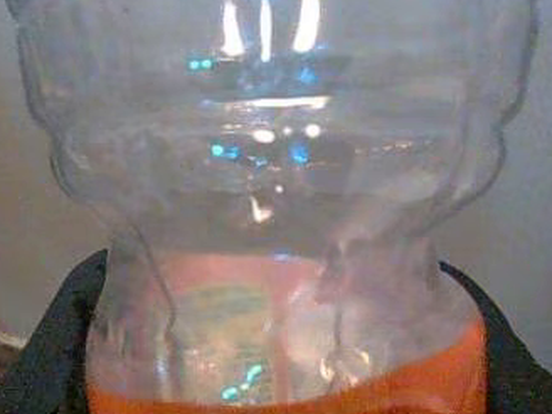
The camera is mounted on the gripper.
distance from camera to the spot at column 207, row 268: 68 millimetres
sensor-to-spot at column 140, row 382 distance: 61 millimetres
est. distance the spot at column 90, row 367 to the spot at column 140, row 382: 7 millimetres
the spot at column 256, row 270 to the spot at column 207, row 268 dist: 5 millimetres
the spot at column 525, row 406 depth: 66 millimetres
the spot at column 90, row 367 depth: 65 millimetres
